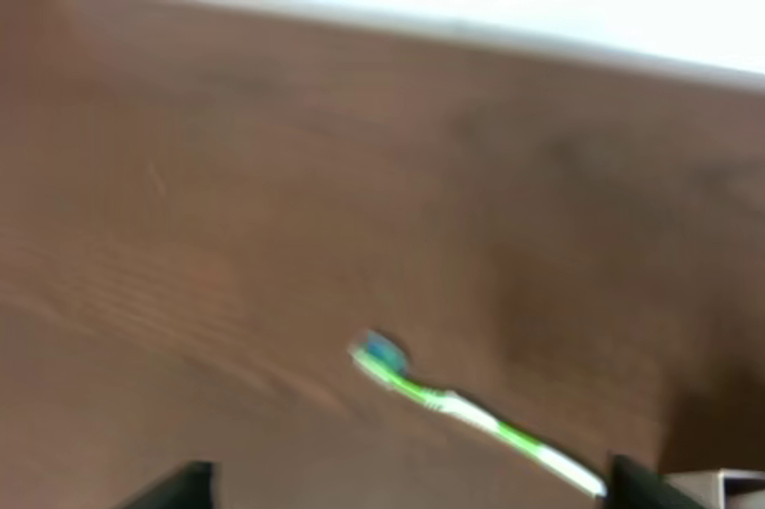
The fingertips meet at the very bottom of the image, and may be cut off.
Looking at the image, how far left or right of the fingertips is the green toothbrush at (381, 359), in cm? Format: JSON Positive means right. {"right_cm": -1.1}
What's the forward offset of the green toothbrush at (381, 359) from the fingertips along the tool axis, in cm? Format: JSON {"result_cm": 25.5}
